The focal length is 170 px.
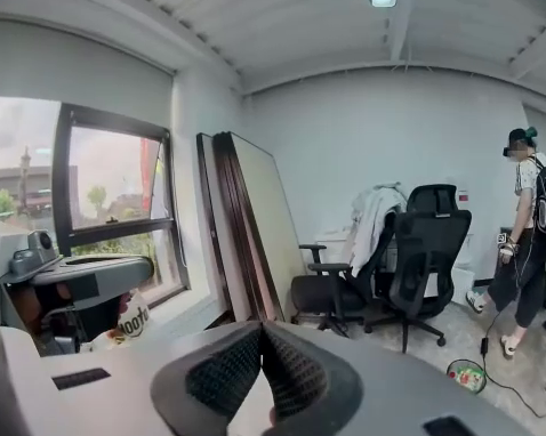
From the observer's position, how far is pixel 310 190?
2.168 m

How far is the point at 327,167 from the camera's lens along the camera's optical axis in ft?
6.826

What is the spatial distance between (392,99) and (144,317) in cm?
327.8

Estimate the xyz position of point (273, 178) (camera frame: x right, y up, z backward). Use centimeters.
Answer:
(0.9, 47.9, -208.9)

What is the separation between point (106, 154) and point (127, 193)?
0.358m

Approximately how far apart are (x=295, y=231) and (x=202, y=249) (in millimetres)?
1213

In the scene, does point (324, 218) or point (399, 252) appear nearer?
point (399, 252)

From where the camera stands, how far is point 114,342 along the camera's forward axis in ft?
2.026

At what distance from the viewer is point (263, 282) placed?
1447 mm

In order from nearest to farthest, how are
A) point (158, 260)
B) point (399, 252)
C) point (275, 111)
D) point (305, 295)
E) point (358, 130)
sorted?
point (399, 252) → point (305, 295) → point (158, 260) → point (358, 130) → point (275, 111)

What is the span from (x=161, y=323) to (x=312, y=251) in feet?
4.506

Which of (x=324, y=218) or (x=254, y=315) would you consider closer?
(x=254, y=315)

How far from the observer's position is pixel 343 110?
195.7 centimetres

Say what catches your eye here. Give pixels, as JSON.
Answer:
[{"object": "green bin", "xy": [466, 373]}]

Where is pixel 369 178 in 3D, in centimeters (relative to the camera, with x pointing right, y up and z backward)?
(114.1, 47.8, -192.0)

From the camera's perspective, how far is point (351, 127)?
1.943 meters

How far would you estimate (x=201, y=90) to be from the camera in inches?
60.96

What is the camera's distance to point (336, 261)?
1623 millimetres
